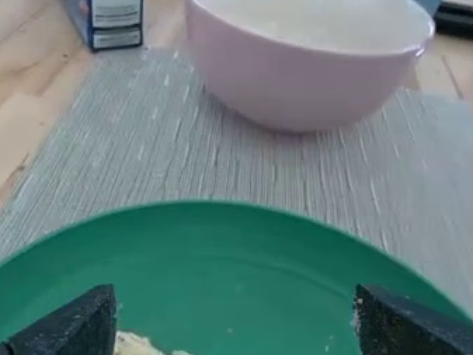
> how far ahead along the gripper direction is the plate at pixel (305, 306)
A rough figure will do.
11 cm
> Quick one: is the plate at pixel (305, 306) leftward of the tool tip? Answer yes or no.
no
